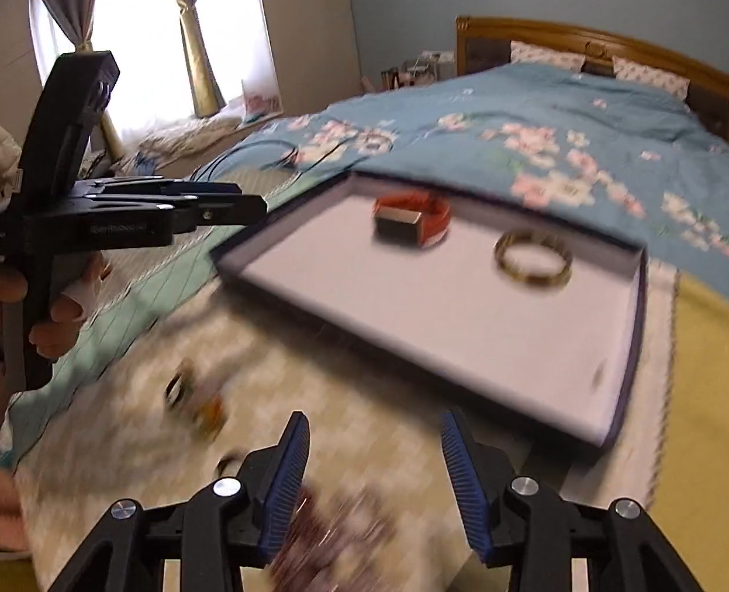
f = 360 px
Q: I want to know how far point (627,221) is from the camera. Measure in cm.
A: 42.3 centimetres.
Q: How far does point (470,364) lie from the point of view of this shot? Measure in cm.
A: 19.4 centimetres.
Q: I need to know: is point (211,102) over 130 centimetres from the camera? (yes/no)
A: Yes.
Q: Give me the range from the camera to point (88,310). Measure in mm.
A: 173 millimetres.
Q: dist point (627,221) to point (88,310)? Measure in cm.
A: 62.5 centimetres.
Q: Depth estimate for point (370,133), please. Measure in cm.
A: 95.2 centimetres.
